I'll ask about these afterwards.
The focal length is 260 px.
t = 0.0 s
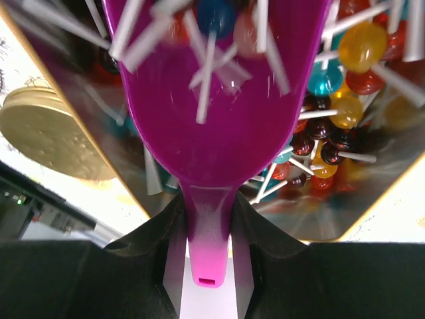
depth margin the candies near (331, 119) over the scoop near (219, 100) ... 0.023 metres
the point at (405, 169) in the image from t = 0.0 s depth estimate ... 0.101 metres
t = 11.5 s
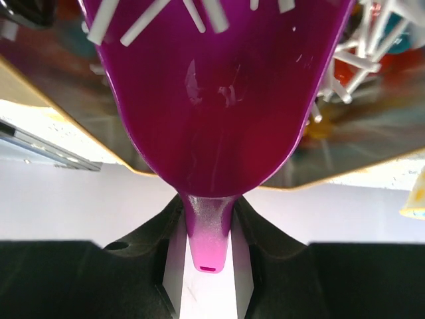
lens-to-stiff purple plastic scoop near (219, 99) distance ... 0.101 metres
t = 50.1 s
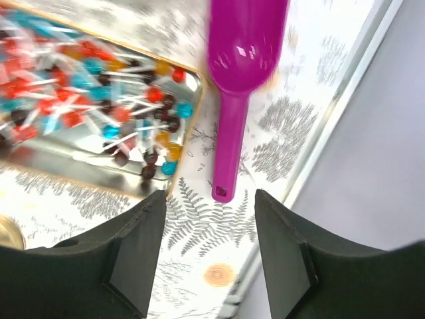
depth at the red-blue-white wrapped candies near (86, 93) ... 0.222 metres
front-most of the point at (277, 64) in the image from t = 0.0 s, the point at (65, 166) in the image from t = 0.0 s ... the point at (277, 64) in the image from t = 0.0 s
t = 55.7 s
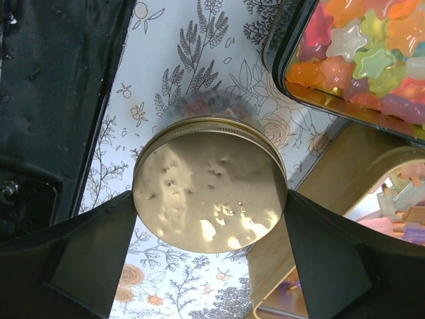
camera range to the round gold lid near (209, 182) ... 0.130 metres
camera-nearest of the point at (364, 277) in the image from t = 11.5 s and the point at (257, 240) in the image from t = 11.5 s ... the point at (364, 277) in the image from t = 11.5 s
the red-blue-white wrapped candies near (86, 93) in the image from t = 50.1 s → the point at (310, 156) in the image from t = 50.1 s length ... 0.234 metres
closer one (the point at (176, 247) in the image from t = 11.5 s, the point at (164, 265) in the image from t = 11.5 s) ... the point at (164, 265) in the image from t = 11.5 s
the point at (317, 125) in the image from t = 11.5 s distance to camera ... 0.154 metres
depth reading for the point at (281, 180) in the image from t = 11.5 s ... 0.163 metres
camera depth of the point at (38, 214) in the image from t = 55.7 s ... 0.234 metres
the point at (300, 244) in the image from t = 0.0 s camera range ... 0.075 metres
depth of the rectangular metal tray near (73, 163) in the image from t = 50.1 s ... 0.256 metres
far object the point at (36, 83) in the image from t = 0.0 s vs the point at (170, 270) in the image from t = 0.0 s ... the point at (36, 83) in the image from t = 0.0 s
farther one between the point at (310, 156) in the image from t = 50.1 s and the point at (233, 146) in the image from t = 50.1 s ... the point at (310, 156) in the image from t = 50.1 s
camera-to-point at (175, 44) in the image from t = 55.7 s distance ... 0.160 metres
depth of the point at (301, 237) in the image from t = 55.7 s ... 0.120 metres
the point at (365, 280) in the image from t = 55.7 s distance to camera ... 0.071 metres
